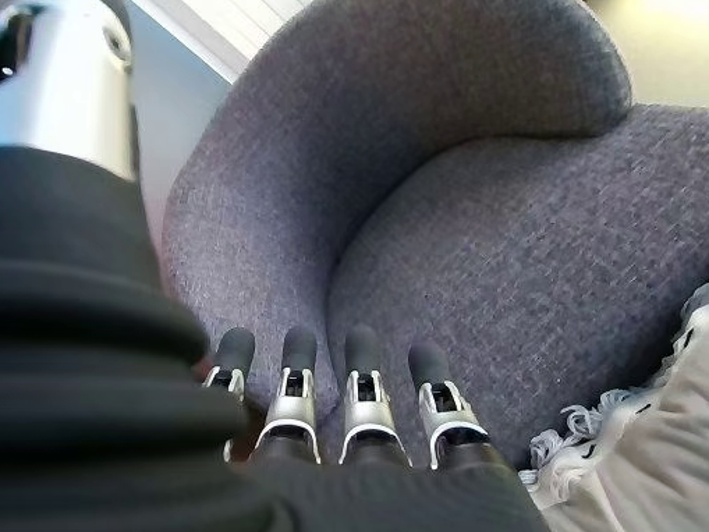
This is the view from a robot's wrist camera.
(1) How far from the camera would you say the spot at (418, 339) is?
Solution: 59.1 cm
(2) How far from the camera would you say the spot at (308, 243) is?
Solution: 89.7 cm
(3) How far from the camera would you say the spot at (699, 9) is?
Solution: 125.7 cm
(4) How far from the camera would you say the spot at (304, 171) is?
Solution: 90.9 cm
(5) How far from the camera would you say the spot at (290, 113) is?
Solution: 87.9 cm
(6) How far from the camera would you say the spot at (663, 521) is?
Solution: 38.2 cm
